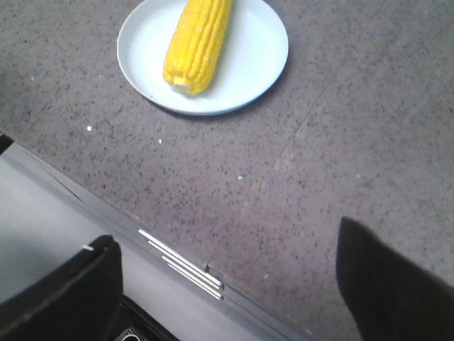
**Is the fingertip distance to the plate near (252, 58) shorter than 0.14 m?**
no

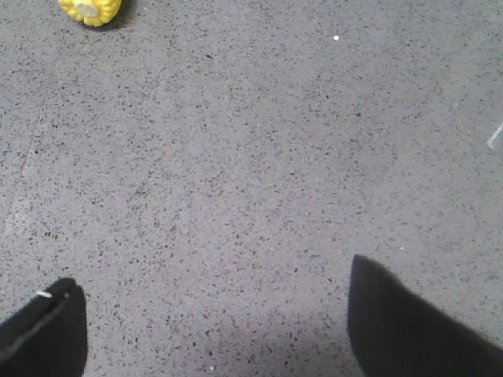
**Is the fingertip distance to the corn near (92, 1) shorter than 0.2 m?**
no

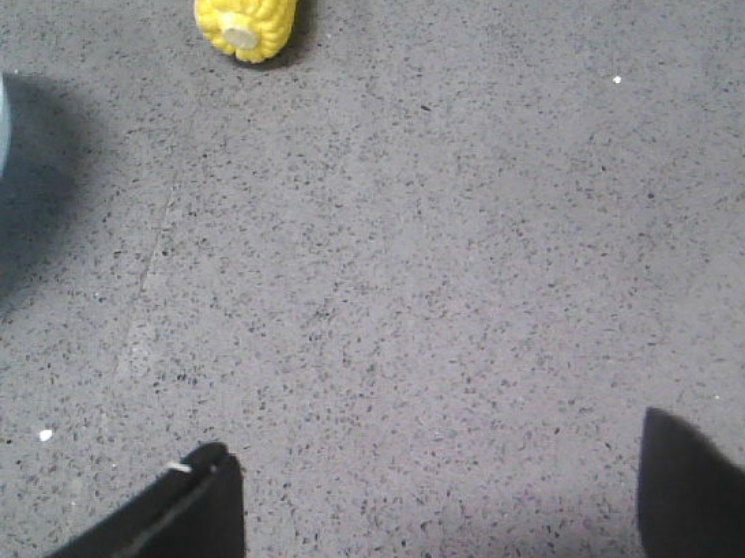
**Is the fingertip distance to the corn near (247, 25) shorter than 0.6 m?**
yes

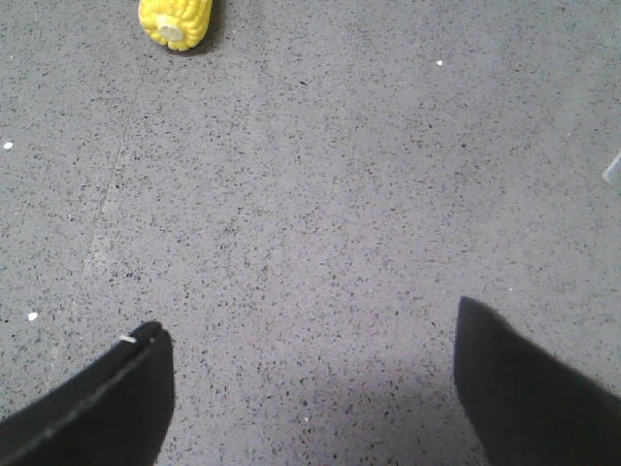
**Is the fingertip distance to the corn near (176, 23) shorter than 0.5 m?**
yes

